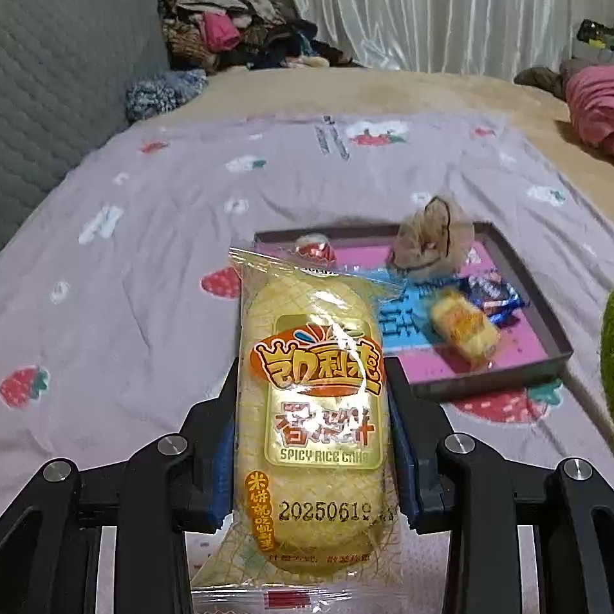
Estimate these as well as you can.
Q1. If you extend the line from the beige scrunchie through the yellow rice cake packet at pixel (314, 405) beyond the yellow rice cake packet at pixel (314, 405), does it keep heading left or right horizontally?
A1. left

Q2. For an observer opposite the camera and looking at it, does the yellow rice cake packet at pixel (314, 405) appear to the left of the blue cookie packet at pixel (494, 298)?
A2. no

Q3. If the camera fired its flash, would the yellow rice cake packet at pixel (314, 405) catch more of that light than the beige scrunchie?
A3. yes

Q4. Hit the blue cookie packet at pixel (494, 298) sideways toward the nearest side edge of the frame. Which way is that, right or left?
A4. right

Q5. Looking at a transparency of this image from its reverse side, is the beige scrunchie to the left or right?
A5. left

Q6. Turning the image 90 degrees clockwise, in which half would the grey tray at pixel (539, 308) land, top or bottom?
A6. bottom

